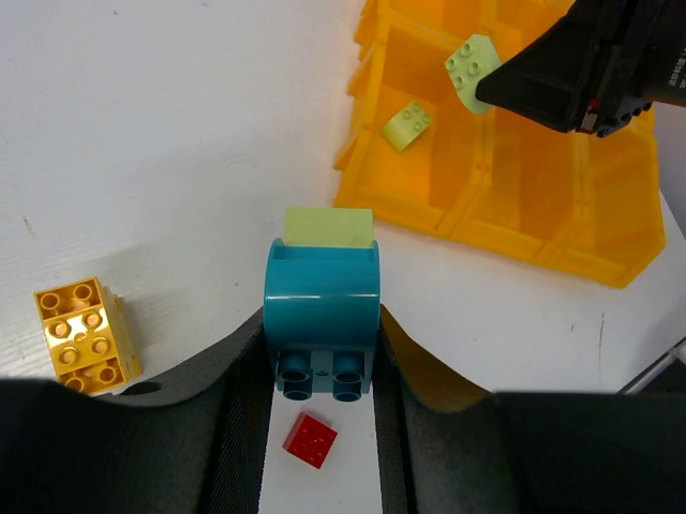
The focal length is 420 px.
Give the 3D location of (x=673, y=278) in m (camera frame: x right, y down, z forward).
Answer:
(0.451, 0.026, 0.563)

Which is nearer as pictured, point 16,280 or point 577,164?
point 16,280

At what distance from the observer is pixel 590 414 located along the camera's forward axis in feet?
0.11

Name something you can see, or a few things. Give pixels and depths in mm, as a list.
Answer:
- teal brick (322, 305): 116 mm

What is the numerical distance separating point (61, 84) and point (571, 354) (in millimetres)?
570

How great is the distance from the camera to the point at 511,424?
1.47 inches

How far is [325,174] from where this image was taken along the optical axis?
41.3cm

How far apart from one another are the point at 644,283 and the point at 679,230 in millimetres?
125

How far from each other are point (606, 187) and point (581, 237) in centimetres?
7.2

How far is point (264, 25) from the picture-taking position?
426 mm

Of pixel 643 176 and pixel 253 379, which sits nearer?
pixel 253 379

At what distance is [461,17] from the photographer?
464 mm

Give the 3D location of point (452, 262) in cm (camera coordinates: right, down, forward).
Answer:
(11.7, 0.3, 44.3)

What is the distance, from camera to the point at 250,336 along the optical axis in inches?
4.28

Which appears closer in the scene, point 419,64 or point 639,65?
point 639,65

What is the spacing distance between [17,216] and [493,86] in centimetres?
36.4

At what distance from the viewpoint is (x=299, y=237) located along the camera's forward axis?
143mm

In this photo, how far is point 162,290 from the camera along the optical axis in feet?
1.11
